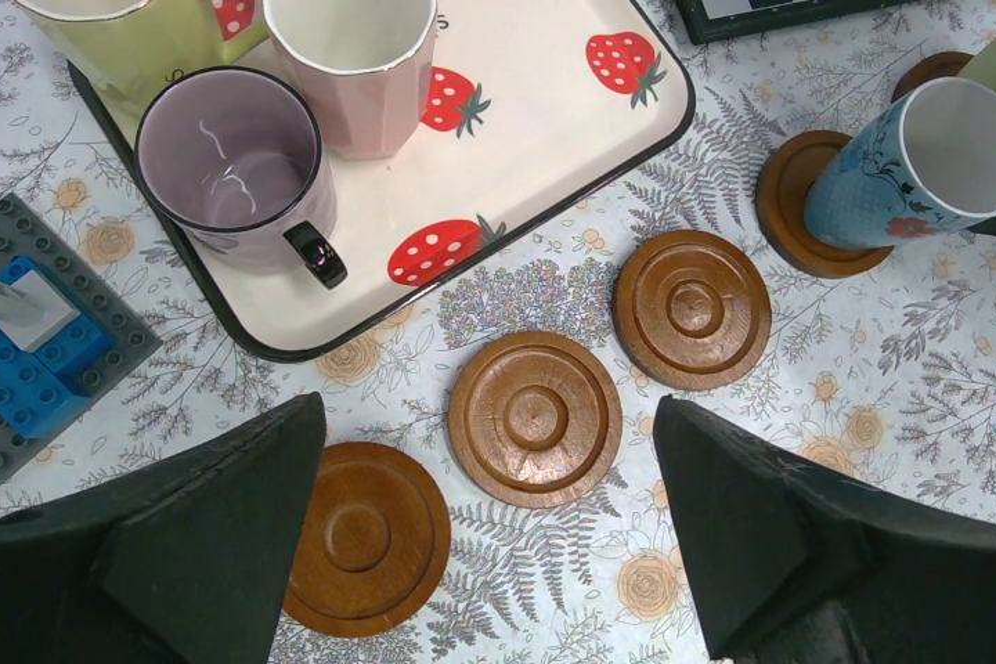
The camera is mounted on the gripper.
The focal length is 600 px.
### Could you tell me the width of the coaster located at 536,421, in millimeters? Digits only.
108

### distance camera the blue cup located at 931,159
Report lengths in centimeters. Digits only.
35.8

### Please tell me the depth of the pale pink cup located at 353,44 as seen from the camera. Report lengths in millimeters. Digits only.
346

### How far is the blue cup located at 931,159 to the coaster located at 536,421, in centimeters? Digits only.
29.0

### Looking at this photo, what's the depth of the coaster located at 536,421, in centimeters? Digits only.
37.3

